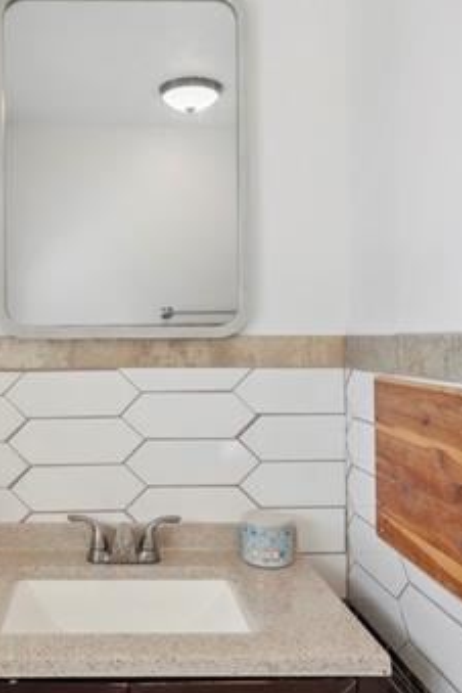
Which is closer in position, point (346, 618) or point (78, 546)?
point (346, 618)

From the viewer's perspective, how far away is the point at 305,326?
174 cm

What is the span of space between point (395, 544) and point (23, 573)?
2.44 feet

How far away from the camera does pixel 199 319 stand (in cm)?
169

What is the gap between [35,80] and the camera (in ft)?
5.39

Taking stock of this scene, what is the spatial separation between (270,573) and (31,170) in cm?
102

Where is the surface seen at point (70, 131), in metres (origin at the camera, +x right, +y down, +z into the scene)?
(-0.36, -0.48, 1.64)

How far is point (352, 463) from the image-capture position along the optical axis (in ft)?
5.57

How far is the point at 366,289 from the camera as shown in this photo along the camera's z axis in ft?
5.33

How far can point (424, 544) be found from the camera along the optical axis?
50.3 inches

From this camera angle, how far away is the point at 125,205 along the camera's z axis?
5.40 ft

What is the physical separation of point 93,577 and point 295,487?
19.7 inches

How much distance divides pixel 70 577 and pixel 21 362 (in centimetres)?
48

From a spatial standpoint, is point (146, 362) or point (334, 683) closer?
point (334, 683)

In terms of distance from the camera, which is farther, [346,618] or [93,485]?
[93,485]

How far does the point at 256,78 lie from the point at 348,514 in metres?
1.01

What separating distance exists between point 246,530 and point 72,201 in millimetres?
823

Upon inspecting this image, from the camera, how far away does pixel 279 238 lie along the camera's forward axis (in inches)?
68.6

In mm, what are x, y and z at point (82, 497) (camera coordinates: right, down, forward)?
(-338, 342, 1648)

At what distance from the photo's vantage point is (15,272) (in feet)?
5.38

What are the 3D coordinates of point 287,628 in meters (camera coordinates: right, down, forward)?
(0.09, 0.48, 1.27)
